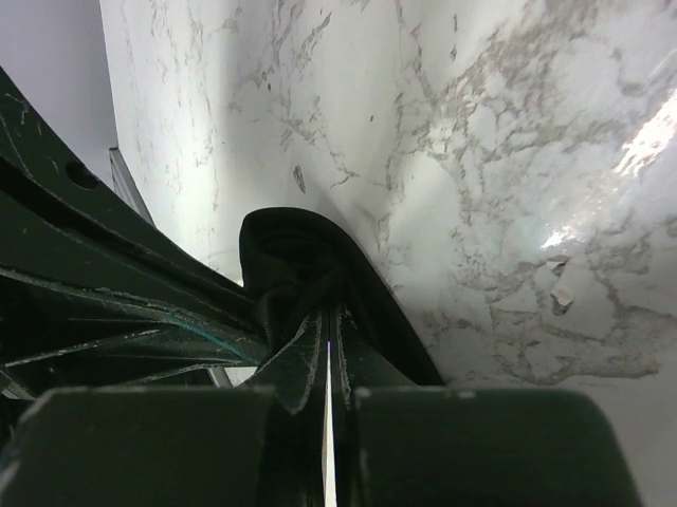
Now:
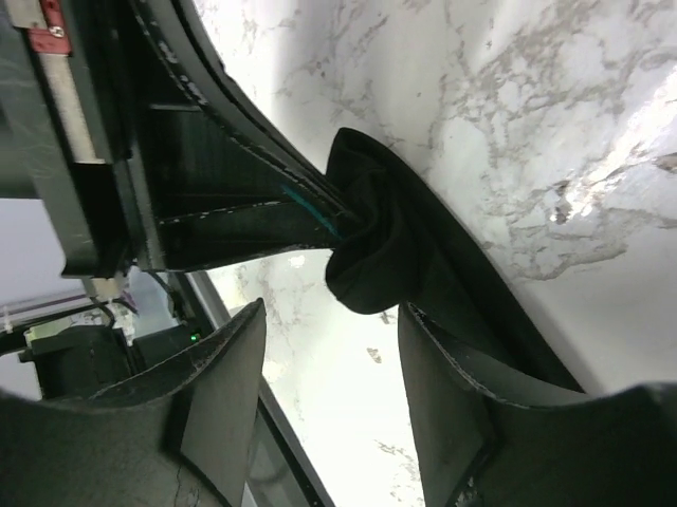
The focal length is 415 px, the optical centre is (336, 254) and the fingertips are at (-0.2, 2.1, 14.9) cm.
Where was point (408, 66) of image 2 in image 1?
[358, 80]
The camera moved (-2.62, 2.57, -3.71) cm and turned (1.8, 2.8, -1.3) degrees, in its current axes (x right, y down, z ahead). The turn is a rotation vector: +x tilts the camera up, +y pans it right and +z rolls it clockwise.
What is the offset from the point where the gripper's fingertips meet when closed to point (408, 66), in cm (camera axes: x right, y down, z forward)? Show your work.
Match in image 1: (358, 80)
Lens distortion: small
With the camera's turn undone = (358, 80) rotated by (-1.8, -2.8, 1.3) degrees = (341, 96)
Disparity in x = 341 - 408 = -67 px
Pixels from centre = 341 - 336 = 5 px
Depth = (focal length × move right - pixels from centre × move ahead) / disparity = (415 × (-2.62) - 5 × (-3.71)) / (-67) = (-1087.3 - (-18.55)) / (-67) = -1068.75 / (-67) = 16.0 cm
Right of the camera = (x - centre x) × depth / focal length = (408 - 336) × 16.0 / 415 = 2.8 cm
Down from the camera = (y - centre y) × depth / focal length = (66 - 254) × 16.0 / 415 = -7.2 cm
Offset = (right, down, depth) - fingertips = (2.8, -7.2, 16.0) - (-0.2, 2.1, 14.9) = (3.0, -9.3, 1.1) cm
Between the fingers? no
